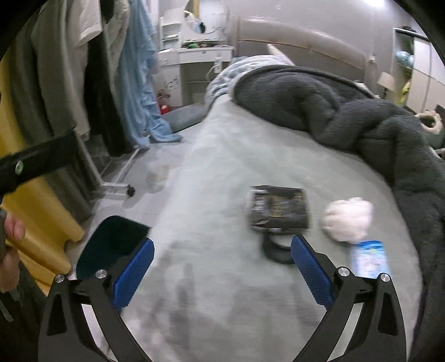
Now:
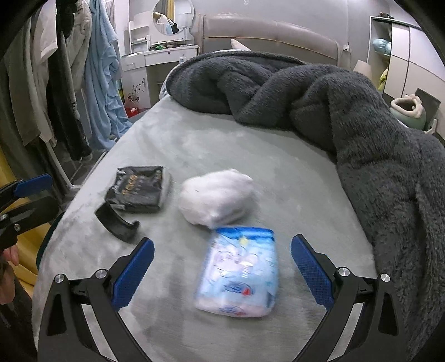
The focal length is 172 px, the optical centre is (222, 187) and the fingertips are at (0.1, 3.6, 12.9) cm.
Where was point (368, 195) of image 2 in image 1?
[417, 216]
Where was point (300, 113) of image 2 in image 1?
[370, 143]
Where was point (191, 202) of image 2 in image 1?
[349, 225]
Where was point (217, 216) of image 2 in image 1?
[365, 235]
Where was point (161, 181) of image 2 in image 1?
[305, 205]
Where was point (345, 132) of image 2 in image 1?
[405, 168]
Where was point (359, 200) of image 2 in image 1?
[411, 219]
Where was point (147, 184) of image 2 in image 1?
[296, 207]
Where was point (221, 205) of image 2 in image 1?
[366, 227]
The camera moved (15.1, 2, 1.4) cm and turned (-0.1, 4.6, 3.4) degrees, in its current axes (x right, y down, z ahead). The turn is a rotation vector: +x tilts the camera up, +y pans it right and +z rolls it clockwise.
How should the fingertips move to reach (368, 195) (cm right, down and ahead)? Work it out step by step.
Match in image 1: (417, 216)
Lens distortion: too large to triangulate
Depth ≈ 14.8 cm
Right of the camera ≈ 17.4 cm
Down from the camera ≈ 0.8 cm
Offset = (right, down, depth) - fingertips = (17.4, 0.8, 14.8) - (0.1, 3.6, 12.9) = (17.3, -2.8, 1.9) cm
If I closed now, would that point be between the fingertips? no
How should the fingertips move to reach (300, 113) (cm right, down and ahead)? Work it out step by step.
Match in image 1: (370, 143)
Lens distortion: too large to triangulate
Depth ≈ 26.3 cm
Right of the camera ≈ 14.1 cm
Down from the camera ≈ -13.3 cm
Offset = (right, down, depth) - fingertips = (14.1, -13.3, 26.3) - (0.1, 3.6, 12.9) = (14.0, -16.9, 13.4) cm
If I closed now, would that point be between the fingertips? no
